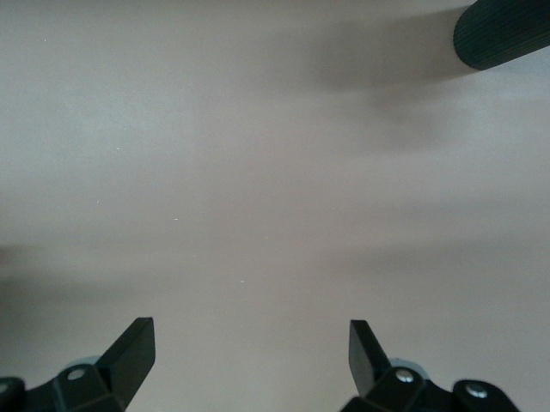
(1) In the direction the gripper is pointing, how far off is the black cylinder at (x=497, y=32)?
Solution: Approximately 256 millimetres.
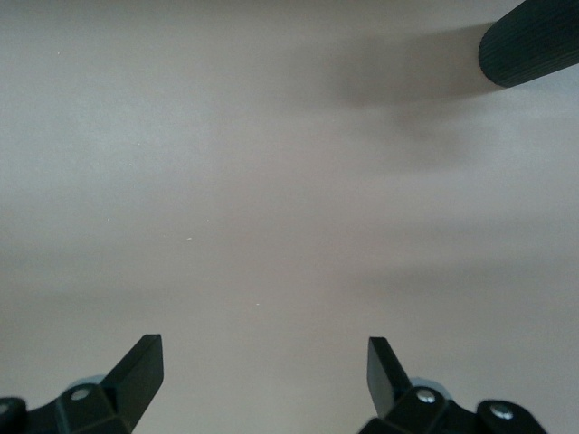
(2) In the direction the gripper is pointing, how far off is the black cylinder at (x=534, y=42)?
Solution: Approximately 246 millimetres.
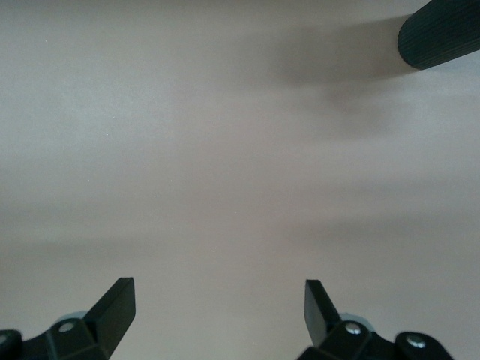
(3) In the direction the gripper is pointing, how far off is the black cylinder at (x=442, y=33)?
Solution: Approximately 245 millimetres.
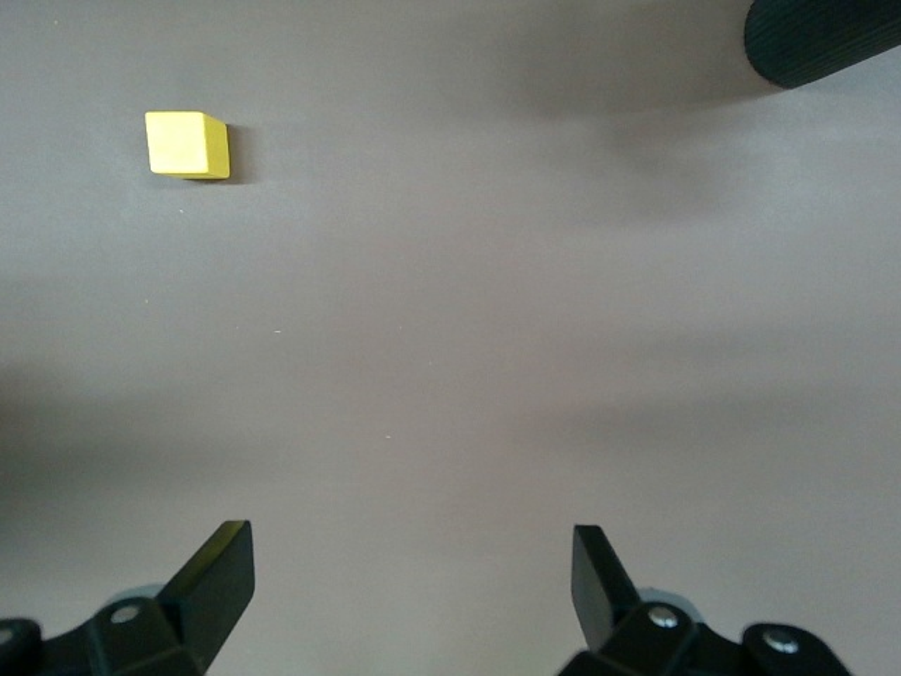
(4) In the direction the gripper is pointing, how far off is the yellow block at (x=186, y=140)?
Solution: Approximately 313 millimetres.
